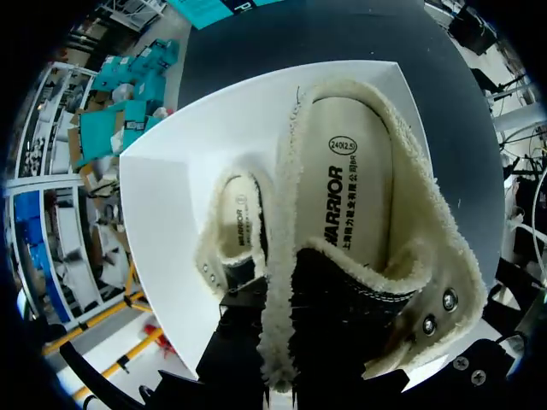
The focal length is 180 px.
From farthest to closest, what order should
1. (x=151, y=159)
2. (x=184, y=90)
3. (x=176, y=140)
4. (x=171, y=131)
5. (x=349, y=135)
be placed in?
(x=184, y=90) → (x=151, y=159) → (x=176, y=140) → (x=171, y=131) → (x=349, y=135)

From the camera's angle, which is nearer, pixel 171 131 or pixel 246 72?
pixel 171 131

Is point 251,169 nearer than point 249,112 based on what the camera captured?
No

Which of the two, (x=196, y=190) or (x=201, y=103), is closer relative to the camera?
(x=201, y=103)

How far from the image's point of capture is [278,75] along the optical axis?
0.337ft

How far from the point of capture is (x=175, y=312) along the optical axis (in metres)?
0.200

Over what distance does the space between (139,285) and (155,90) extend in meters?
1.802

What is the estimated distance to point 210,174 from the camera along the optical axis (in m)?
0.270

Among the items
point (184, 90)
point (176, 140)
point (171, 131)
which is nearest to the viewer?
point (171, 131)

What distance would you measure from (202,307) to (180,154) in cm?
25.8

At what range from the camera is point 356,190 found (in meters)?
0.110

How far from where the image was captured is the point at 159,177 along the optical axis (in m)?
0.222

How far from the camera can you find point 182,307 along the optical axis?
219 mm

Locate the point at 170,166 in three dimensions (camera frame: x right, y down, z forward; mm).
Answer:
(-174, -70, 248)

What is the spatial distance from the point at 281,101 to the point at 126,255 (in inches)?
74.90

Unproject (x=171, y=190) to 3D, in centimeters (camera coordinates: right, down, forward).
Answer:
(-17.0, -3.2, 25.0)

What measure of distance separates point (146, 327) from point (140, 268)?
1.712m

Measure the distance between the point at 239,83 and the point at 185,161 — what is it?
8.22 inches

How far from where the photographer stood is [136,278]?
49.55 inches

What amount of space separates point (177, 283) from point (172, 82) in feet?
5.444

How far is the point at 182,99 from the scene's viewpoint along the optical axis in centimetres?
26.9

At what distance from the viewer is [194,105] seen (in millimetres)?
118

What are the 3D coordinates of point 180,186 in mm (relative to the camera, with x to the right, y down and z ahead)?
(-166, -40, 273)
